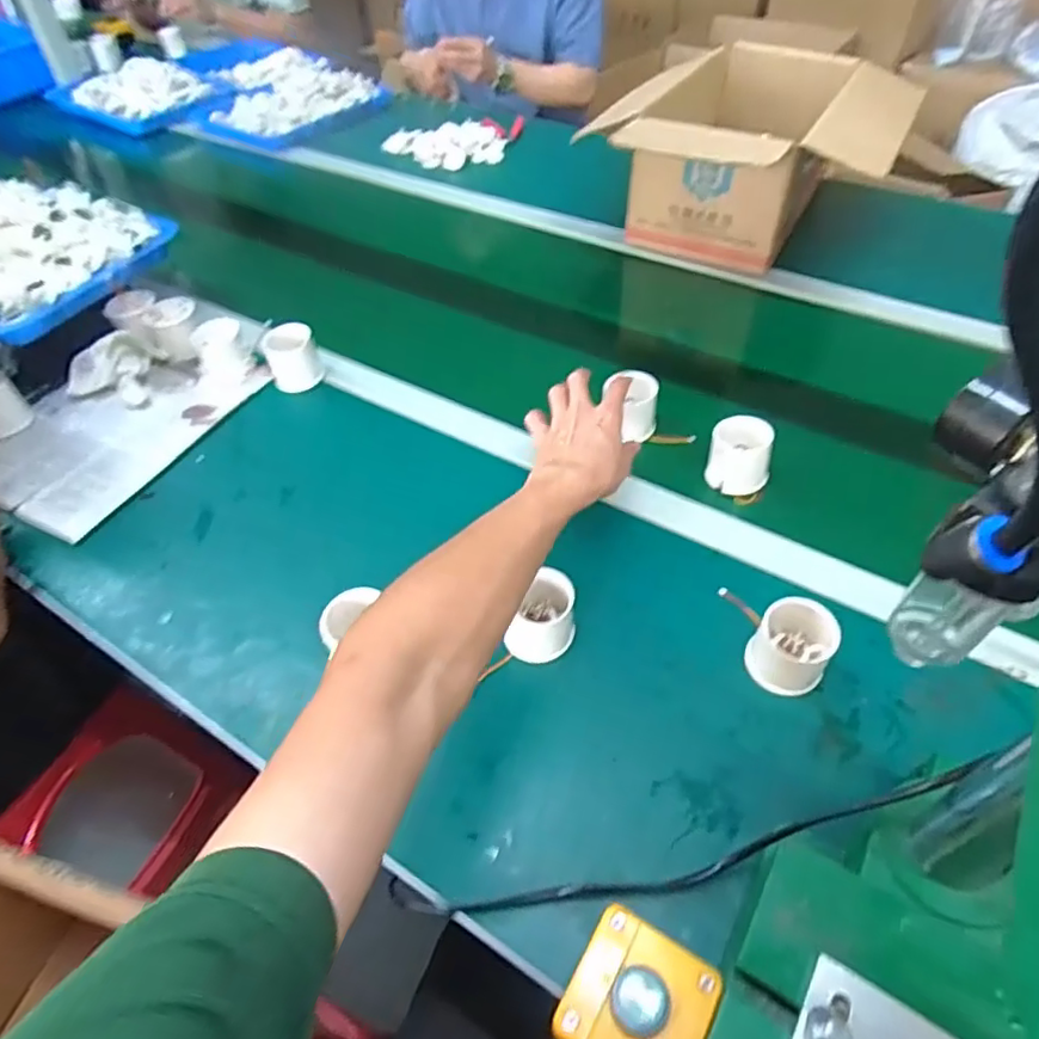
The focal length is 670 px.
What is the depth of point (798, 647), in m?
0.47
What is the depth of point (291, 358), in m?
0.71
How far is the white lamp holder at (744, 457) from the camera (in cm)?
63.2
